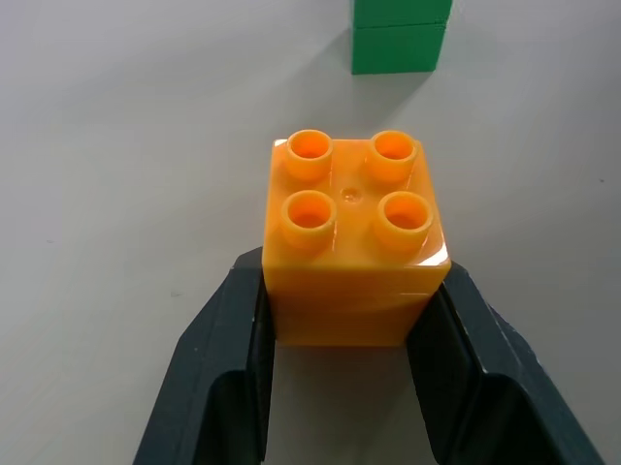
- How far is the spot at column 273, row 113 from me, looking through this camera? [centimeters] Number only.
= 14.5
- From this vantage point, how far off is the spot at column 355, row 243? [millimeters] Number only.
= 70
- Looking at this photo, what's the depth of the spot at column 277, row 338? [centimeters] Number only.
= 8.1
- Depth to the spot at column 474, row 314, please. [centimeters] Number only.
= 6.7
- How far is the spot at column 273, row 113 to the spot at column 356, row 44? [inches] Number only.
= 1.6
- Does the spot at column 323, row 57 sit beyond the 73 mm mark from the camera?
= yes
